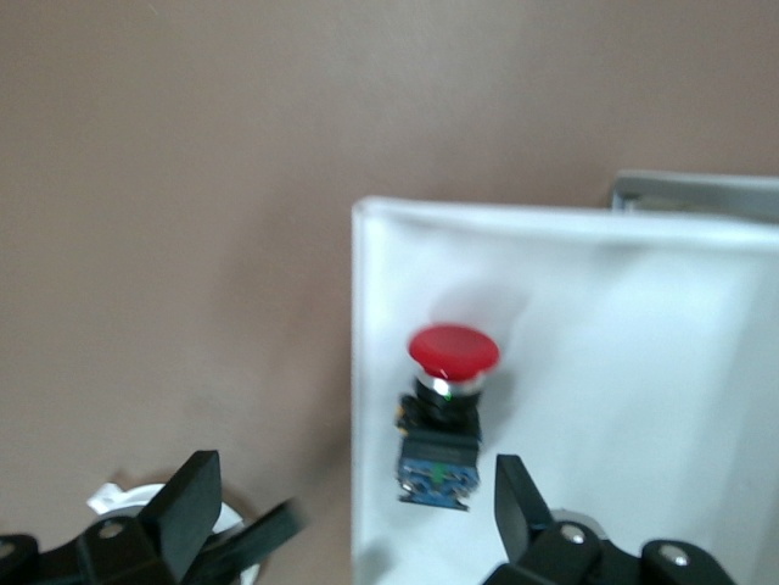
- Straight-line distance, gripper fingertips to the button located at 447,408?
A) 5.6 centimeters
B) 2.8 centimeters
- A
